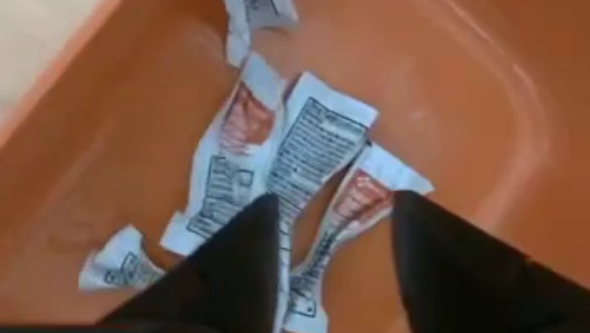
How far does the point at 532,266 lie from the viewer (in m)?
0.073

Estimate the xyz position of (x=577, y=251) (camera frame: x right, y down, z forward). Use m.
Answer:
(0.074, 0.022, 0.145)

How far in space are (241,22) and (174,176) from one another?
0.047 metres

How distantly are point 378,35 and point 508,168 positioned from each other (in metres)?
0.058

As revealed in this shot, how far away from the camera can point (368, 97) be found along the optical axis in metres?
0.158

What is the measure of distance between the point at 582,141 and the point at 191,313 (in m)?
0.134

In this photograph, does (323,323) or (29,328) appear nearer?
(29,328)

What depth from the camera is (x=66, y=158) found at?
0.140 meters

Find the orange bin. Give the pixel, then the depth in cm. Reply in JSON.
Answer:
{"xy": [447, 101], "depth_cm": 16.3}

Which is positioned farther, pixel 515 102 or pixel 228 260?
pixel 515 102

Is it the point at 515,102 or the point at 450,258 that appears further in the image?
the point at 515,102

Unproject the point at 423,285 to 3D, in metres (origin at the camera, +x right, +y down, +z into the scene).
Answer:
(0.021, 0.019, 0.089)

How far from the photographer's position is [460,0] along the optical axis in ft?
0.505

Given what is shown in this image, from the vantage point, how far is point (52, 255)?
0.145 m

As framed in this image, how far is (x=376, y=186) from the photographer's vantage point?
0.158 meters

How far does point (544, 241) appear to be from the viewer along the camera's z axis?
15.4 cm

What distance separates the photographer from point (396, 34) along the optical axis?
0.157m

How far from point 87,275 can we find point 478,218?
115mm
